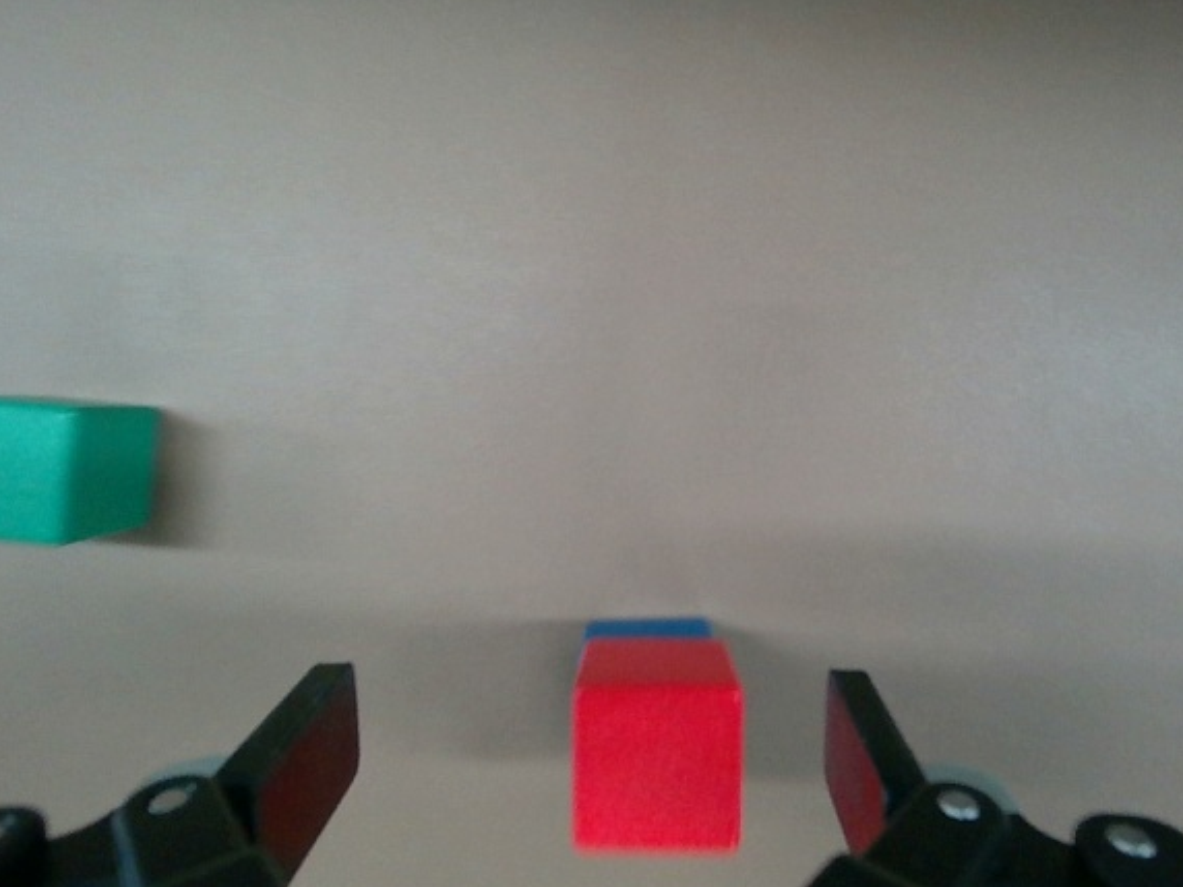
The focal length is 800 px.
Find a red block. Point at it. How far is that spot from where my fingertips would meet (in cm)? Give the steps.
Where the fingertips would meet: pixel (599, 689), depth ≈ 16.4 cm
Red block: pixel (658, 747), depth ≈ 24.6 cm
Forward = object depth - fingertip depth = 24.6 - 16.4 = 8.2 cm
Right of the fingertips ≈ 1.3 cm
Down from the fingertips ≈ 4.8 cm
Total distance = √(forward² + right² + down²) = √(8.2² + 1.3² + 4.8²) = 9.6 cm
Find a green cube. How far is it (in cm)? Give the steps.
Location: (67, 474)
Edges: (67, 542), (74, 401)
Size in pixels = √((74 - 67)² + (542 - 401)²) = 141 px
Physical size ≈ 5.0 cm
Depth = focal length × physical size / size in pixels = 800 × 5.0 / 141 = 28.4 cm
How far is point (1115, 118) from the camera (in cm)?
33.5
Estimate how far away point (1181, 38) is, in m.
0.336
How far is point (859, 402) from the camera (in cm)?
33.1
